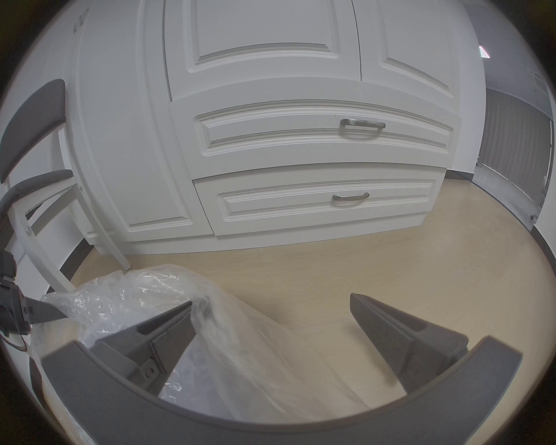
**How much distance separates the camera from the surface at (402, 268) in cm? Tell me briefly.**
36 cm from the camera.

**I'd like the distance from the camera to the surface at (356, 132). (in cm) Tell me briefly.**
Maybe 27 cm.

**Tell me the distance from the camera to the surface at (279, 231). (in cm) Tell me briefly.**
Around 45 cm.

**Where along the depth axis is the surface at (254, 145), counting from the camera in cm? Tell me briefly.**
Its depth is about 29 cm.

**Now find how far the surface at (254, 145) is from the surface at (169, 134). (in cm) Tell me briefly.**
Somewhere around 20 cm.

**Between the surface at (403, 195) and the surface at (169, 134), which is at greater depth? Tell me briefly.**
The surface at (403, 195).

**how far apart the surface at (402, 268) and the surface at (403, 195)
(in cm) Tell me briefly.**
I'd say 22 cm.

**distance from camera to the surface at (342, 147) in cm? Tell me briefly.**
Roughly 29 cm from the viewpoint.

